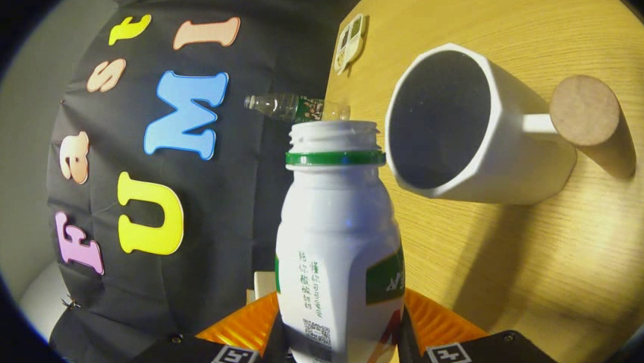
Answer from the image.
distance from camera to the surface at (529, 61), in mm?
144 millimetres.
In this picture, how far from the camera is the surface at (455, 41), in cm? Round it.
24 centimetres.
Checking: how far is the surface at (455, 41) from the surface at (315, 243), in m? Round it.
0.33 metres.
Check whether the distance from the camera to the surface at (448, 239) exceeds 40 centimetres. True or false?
False.
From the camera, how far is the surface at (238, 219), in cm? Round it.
78 centimetres.
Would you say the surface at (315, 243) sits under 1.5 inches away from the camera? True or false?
False.
